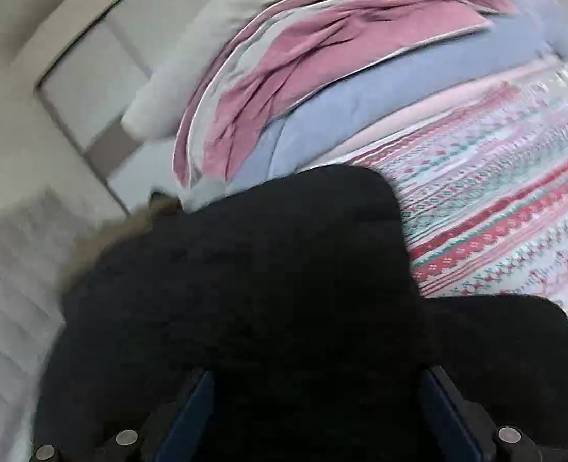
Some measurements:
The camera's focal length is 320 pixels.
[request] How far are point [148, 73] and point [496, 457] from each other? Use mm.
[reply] 2235 mm.
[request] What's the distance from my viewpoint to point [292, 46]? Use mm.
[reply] 530 mm.
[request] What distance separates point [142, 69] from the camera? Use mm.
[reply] 1734 mm.
